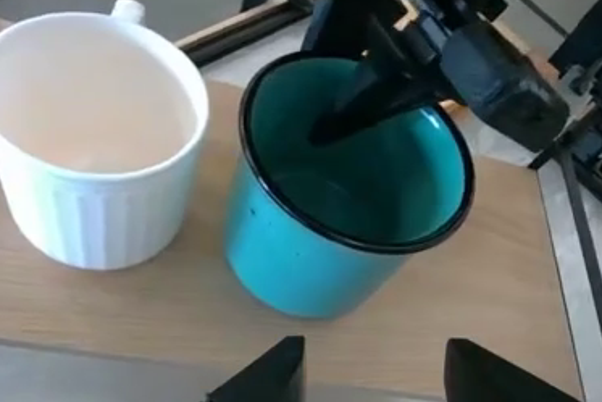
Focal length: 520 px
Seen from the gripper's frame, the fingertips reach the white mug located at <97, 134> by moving 12.4 cm left, 3.0 cm up and 16.3 cm forward.
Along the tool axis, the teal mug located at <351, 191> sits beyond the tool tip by 20.4 cm.
